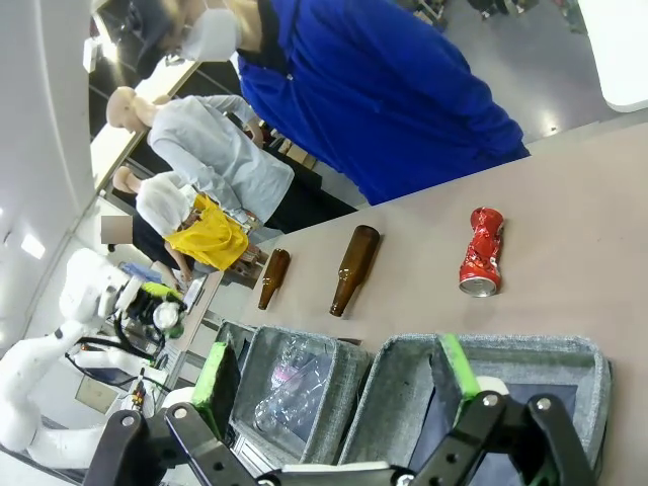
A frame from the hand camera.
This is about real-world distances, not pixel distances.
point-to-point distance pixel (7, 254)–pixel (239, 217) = 347.7 cm
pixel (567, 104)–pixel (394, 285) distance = 174.7 cm
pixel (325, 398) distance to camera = 49.2 cm
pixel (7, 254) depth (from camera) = 297.1 cm
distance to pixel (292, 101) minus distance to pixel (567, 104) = -88.4 cm
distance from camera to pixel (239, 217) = 150.4 cm
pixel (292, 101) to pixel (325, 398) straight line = 55.2 cm
